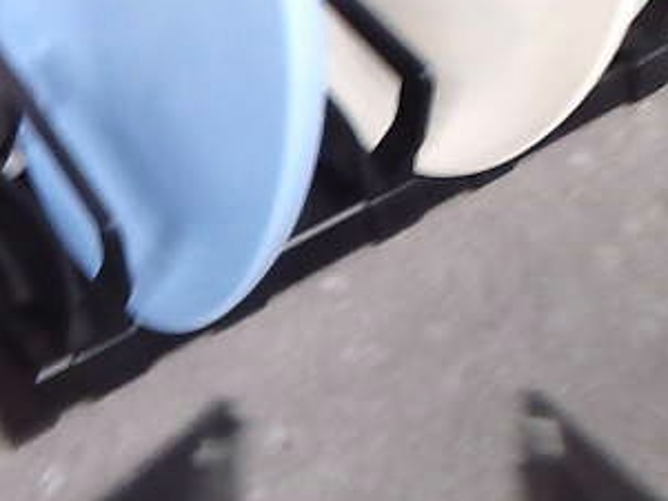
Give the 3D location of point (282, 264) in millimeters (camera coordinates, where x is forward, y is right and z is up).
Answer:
(394, -20, -6)

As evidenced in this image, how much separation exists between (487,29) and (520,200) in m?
0.080

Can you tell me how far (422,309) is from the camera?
399 mm

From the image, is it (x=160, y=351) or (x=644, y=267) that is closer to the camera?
(x=160, y=351)

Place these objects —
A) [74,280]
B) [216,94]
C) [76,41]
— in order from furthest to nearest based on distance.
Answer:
[76,41] → [74,280] → [216,94]

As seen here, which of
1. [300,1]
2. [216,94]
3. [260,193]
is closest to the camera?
[300,1]

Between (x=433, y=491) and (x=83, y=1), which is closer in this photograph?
(x=433, y=491)

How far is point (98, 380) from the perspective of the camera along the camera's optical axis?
0.371 meters

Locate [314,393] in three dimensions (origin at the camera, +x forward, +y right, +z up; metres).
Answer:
(0.378, -0.007, -0.053)

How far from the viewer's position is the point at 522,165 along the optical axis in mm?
443

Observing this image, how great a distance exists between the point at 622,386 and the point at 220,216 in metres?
0.162

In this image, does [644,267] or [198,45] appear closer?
[198,45]

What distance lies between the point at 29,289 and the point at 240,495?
0.369 feet

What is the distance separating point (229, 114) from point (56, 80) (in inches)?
4.26

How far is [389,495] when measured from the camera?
35.4cm

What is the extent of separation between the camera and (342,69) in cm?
42.8

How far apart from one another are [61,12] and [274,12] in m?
0.144

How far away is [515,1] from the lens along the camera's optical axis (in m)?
0.377

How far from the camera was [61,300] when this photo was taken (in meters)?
0.373

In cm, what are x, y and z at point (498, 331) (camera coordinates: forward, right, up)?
(39.1, 6.4, -3.1)

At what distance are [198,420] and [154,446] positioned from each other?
0.018m

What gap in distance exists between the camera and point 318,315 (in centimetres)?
39.8

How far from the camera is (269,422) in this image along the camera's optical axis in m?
0.371
